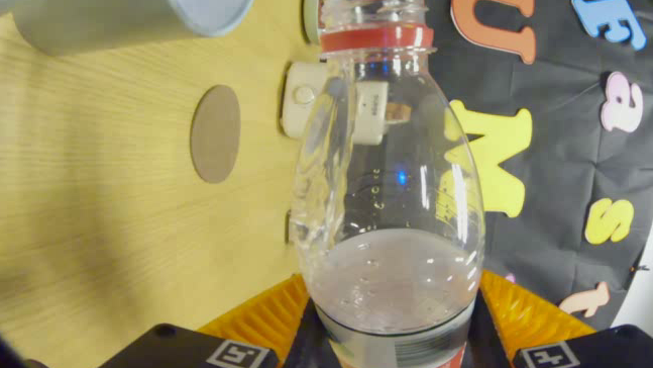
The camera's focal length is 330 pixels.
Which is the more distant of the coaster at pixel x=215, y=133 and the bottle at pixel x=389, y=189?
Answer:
The coaster.
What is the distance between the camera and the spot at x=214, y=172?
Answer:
Roughly 32.1 centimeters from the viewpoint.
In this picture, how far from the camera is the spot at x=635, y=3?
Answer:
Around 73.3 centimeters.
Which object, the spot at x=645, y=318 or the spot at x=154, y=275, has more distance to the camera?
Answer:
The spot at x=645, y=318 is farther.
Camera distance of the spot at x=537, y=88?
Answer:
About 81.9 centimeters from the camera.
